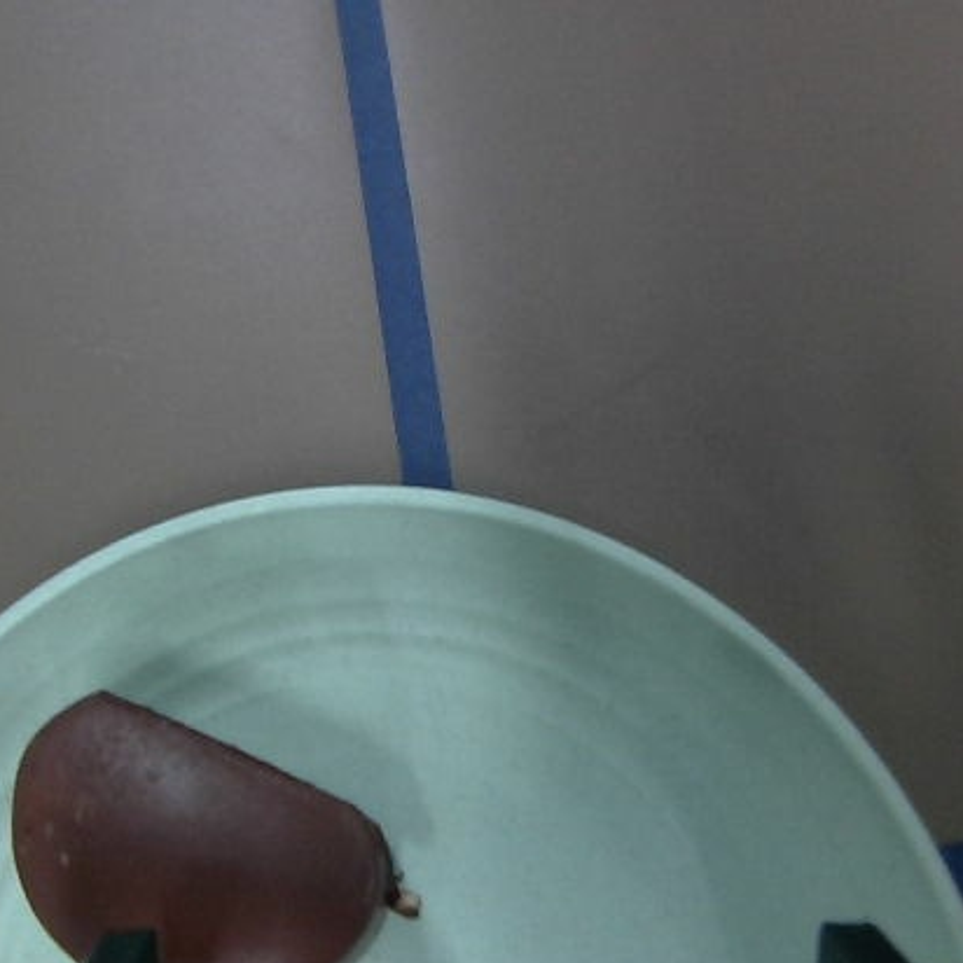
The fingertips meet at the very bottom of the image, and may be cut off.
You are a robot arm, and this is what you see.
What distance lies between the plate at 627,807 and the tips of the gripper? 47 millimeters
